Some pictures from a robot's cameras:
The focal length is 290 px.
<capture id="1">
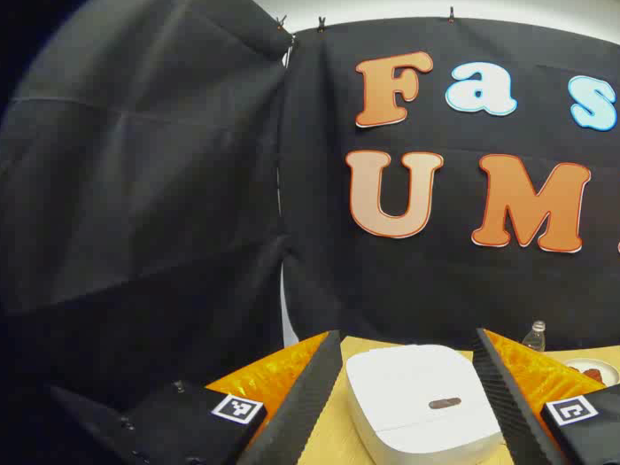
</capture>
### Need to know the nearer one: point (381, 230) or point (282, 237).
point (381, 230)

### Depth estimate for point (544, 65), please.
roughly 53.1 cm

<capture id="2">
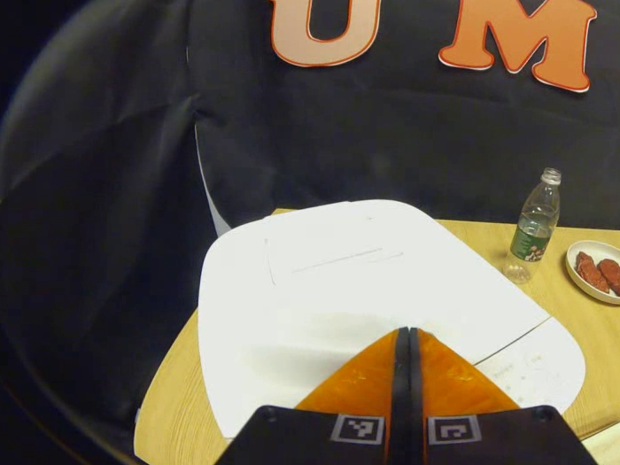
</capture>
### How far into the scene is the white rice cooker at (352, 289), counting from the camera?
roughly 21.5 cm

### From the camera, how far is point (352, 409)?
roughly 8.1 cm

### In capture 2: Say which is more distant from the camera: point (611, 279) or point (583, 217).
point (583, 217)

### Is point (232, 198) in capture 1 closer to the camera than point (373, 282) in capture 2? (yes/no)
no

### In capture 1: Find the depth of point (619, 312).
roughly 46.1 cm

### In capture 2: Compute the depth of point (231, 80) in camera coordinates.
roughly 69.3 cm

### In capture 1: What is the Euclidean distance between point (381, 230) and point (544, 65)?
roughly 88.0 cm

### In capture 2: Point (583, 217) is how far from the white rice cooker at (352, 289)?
roughly 69.4 cm

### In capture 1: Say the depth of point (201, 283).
roughly 76.7 cm

